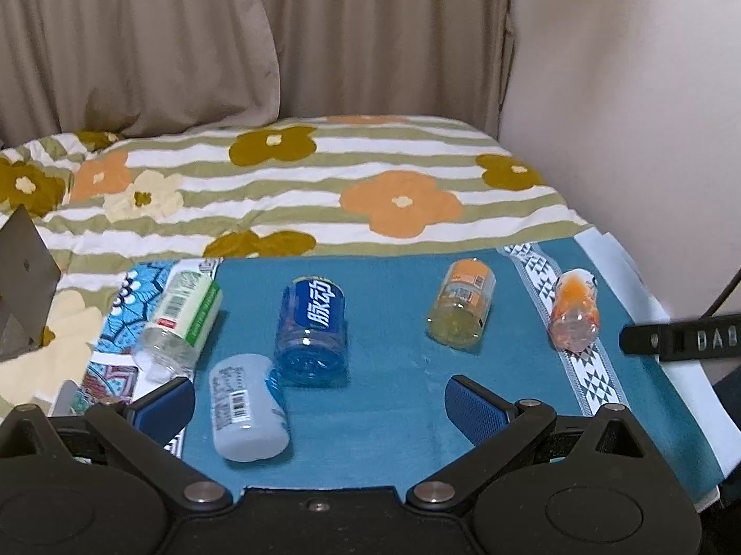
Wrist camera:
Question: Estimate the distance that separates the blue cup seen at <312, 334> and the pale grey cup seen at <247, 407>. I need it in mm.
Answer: 84 millimeters

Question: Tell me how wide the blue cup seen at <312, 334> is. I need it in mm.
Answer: 62 millimeters

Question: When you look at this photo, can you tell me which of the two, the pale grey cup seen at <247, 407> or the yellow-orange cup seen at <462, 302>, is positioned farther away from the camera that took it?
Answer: The yellow-orange cup

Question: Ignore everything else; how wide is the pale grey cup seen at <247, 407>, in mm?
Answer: 54 millimeters

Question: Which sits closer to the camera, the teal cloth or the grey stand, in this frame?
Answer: The teal cloth

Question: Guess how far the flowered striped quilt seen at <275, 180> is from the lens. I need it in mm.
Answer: 961 millimeters

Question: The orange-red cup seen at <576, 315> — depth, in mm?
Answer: 335 millimeters

